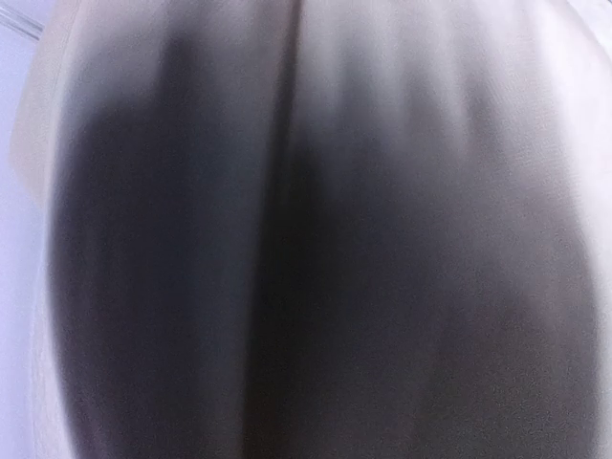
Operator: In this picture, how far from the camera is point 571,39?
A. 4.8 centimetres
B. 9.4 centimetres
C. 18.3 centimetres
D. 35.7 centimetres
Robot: B.
